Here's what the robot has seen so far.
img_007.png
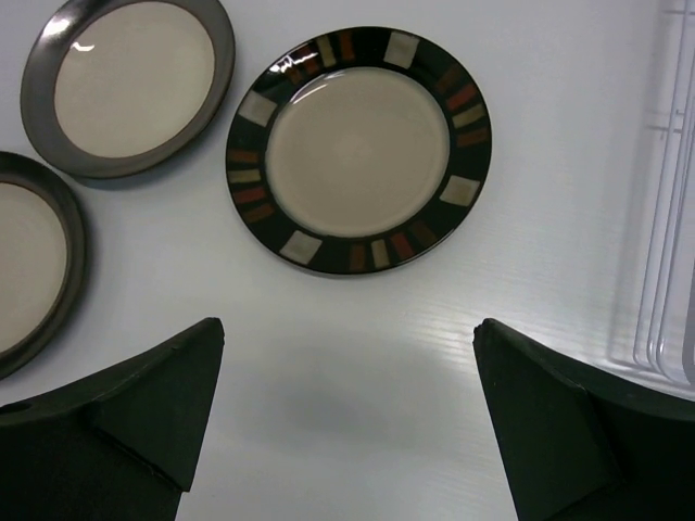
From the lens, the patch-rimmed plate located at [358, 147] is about thirty-seven centimetres away.
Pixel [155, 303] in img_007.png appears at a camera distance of thirty-eight centimetres.
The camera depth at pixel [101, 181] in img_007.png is forty-one centimetres.
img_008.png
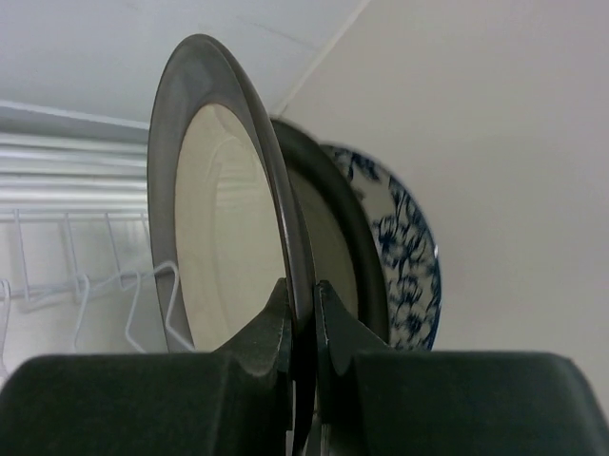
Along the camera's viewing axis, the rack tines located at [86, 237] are thirty-one centimetres out.
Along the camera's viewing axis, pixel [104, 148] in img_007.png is forty-two centimetres out.
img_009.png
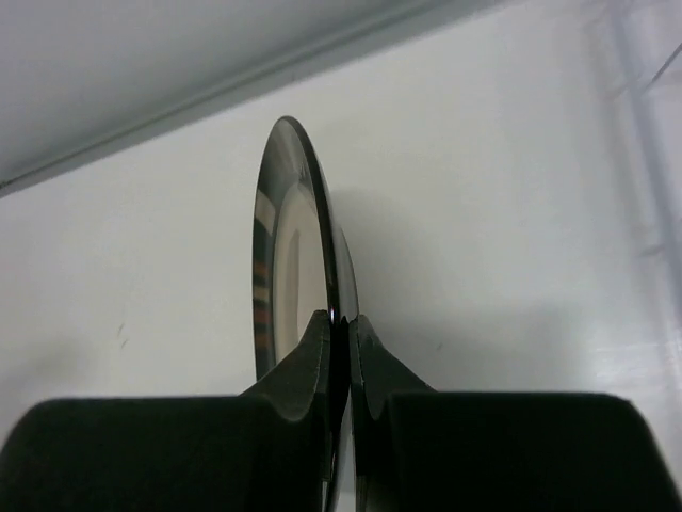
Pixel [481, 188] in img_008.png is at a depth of thirty-two centimetres.
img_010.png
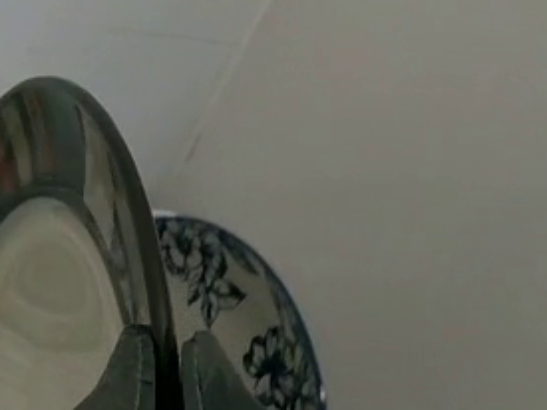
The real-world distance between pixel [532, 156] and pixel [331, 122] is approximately fourteen centimetres.
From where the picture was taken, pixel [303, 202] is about forty-nine centimetres away.
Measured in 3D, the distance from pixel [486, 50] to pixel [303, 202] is fifteen centimetres.
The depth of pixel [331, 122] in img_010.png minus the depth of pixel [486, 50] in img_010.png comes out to nine centimetres.
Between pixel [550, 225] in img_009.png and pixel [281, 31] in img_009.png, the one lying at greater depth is pixel [281, 31] in img_009.png.
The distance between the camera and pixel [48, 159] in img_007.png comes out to forty centimetres.
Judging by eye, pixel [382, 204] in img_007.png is thirty-six centimetres from the camera.
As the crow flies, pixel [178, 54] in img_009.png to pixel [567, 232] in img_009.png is forty-one centimetres.
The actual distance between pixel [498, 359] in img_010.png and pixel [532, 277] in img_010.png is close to four centimetres.
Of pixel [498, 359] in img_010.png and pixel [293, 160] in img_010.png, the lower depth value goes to pixel [498, 359] in img_010.png.
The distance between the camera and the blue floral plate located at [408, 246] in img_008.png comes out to twenty-five centimetres.
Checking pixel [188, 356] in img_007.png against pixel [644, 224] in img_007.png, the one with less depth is pixel [188, 356] in img_007.png.
